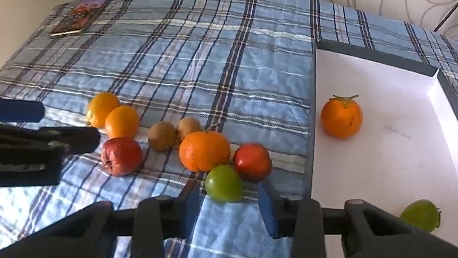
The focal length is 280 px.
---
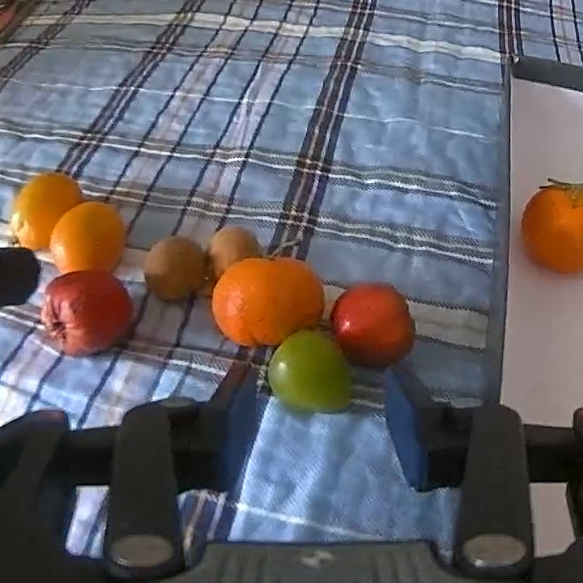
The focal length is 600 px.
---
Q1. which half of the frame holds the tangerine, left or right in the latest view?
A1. Right

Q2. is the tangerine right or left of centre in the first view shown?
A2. Right

